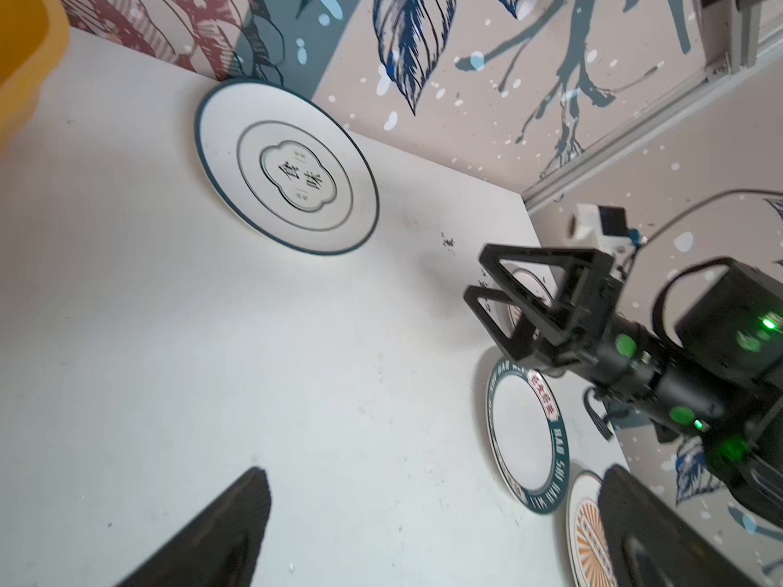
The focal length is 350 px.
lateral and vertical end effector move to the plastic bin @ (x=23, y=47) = 0.209 m to the left, 0.110 m up
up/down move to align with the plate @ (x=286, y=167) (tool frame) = 0.031 m up
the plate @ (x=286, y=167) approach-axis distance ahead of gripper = 0.297 m
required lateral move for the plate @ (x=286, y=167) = left
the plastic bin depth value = 0.178 m
